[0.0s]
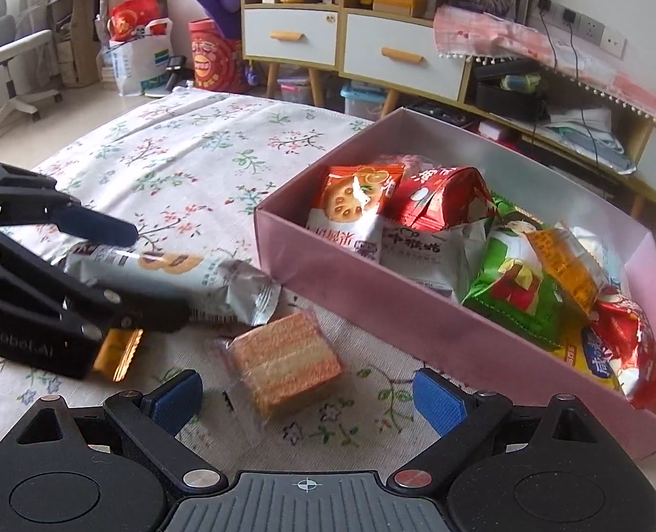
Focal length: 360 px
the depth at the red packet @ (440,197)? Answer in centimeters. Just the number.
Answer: 17.2
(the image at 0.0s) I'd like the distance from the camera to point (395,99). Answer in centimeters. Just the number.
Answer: 101.8
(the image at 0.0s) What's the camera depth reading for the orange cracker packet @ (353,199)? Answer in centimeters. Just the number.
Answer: 19.0
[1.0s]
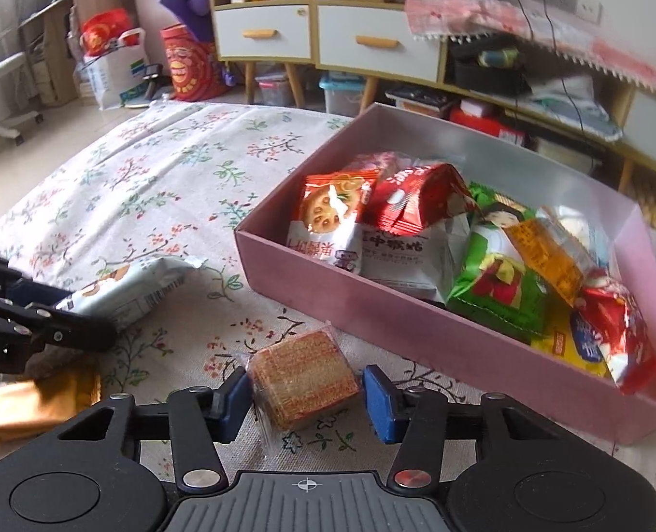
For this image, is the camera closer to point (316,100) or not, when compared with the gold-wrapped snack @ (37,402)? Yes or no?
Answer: no
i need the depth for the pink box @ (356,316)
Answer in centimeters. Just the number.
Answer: 17.3
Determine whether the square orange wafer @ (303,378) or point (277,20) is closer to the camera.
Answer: square orange wafer @ (303,378)
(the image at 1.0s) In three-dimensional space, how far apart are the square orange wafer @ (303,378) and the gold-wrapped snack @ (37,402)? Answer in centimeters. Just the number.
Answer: 15.0
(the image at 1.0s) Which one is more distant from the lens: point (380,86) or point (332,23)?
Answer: point (380,86)
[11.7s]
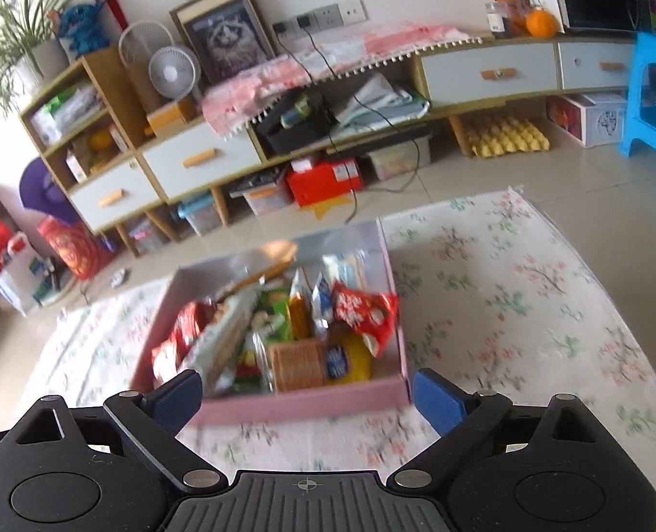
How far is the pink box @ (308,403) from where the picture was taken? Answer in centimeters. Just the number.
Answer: 24.9
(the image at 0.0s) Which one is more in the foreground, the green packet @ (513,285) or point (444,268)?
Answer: green packet @ (513,285)
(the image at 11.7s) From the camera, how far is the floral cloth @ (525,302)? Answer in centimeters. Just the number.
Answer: 29.0
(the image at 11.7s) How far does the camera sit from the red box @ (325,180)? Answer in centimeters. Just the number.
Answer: 113.9
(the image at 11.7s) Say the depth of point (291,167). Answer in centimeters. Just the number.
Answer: 115.3
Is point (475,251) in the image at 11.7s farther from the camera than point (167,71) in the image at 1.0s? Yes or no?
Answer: no
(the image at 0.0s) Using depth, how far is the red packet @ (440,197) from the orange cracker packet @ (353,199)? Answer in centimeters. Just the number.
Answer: 4.7
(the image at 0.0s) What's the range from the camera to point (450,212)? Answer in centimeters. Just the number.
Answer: 17.2
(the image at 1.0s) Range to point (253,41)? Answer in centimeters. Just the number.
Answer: 101.6
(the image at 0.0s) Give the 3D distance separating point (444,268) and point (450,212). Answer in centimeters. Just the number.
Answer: 3.2
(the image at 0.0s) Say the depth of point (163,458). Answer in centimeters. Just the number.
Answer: 5.8
